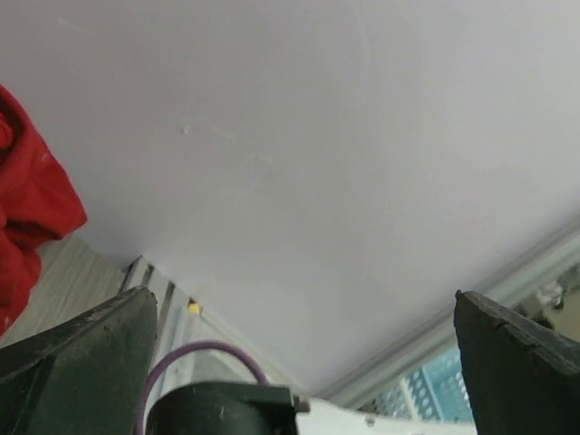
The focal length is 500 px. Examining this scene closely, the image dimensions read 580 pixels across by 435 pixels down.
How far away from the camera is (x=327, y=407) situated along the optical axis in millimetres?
251

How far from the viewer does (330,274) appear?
55.9 centimetres

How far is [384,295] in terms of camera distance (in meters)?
0.575

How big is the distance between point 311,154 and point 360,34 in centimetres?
12.0

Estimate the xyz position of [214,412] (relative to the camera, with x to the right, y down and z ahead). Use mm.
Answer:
(-34, 88, 224)

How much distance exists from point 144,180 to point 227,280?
13.9 cm

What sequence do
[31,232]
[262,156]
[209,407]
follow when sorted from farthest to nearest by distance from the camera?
[262,156], [31,232], [209,407]

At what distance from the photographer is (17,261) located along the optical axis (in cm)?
32.5

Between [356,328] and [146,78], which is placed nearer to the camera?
[146,78]

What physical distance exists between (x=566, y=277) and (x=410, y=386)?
1.151 ft

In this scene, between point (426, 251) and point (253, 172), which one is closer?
point (253, 172)

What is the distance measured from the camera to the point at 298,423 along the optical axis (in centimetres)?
23.5

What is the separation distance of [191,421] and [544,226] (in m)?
0.480

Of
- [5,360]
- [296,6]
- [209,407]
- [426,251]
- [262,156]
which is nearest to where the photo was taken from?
[5,360]

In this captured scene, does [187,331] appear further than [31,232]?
Yes

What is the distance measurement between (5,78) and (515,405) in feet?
1.569

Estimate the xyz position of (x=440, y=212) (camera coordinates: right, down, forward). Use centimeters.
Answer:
(16.3, -0.5, 53.7)

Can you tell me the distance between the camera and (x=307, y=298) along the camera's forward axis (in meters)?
0.569

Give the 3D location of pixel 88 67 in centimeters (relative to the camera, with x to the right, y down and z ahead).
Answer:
(-17.5, -13.0, 44.9)

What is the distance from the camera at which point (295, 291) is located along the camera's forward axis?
0.564 m

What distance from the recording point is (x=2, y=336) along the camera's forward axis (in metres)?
0.333

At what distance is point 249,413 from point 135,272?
0.310 meters

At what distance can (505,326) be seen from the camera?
10.8 centimetres
